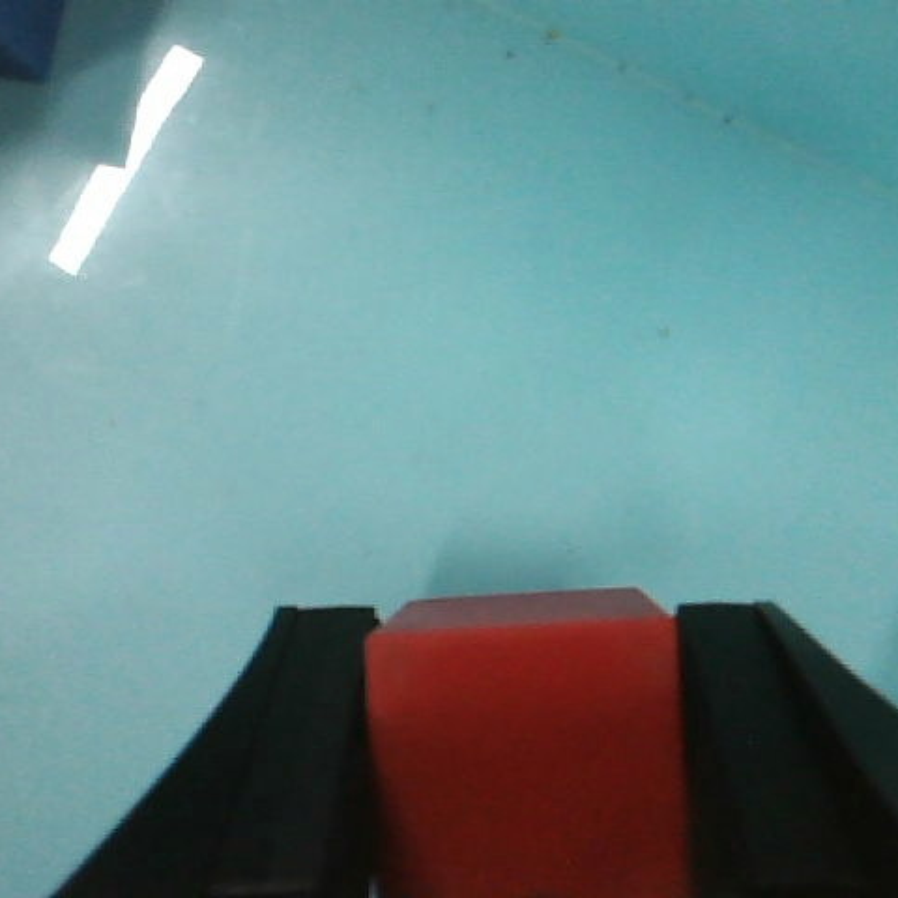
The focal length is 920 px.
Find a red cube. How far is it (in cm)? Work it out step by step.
Pixel: (524, 711)
Opposite edges: (373, 757), (681, 741)
Span in the image = √((681 − 373)² + (757 − 741)²) = 308 px
Physical span ≈ 3.1 cm
Distance = focal length × physical span ÷ span in the image = 920 × 3.1 ÷ 308 = 9.3 cm
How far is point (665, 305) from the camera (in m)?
0.16
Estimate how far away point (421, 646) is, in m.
0.09
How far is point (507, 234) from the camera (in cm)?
16.3
